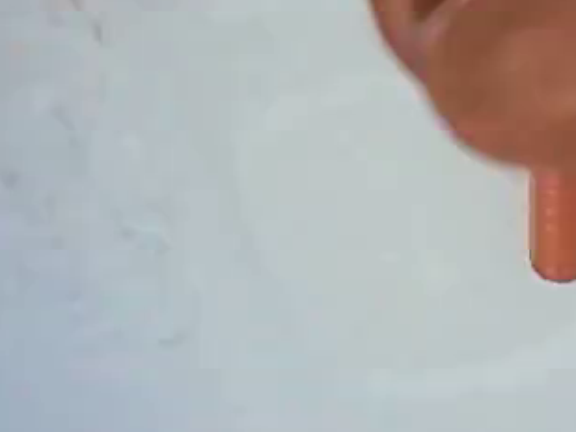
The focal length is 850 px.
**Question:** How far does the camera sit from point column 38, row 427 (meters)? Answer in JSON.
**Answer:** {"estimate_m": 0.218}

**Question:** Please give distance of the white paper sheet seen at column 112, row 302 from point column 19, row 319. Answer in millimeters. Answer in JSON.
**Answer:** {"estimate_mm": 24}

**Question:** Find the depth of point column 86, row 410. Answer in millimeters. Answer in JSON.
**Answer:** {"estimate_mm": 222}

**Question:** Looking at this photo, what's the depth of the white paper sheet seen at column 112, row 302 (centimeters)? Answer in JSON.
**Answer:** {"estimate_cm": 23.1}

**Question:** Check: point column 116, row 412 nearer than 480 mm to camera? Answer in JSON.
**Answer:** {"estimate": true}

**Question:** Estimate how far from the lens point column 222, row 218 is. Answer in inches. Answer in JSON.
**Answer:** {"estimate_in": 9.6}

